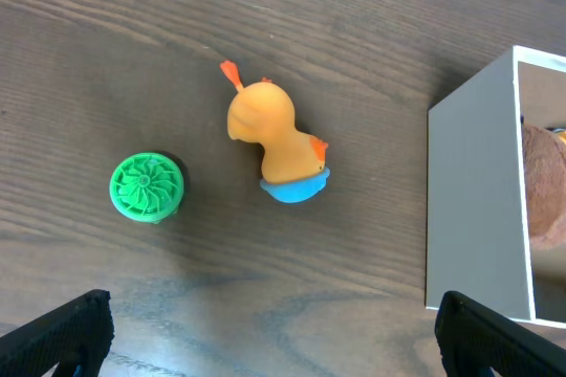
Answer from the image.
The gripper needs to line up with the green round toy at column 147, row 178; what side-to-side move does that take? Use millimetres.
Left by 88 mm.
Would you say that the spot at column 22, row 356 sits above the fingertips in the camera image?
No.
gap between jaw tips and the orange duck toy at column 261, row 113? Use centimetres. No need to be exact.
~18 cm.
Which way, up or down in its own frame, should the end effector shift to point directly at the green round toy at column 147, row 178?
Down.
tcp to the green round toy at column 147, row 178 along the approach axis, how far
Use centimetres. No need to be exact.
~15 cm.
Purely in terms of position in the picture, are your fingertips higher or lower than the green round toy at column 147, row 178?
Lower.
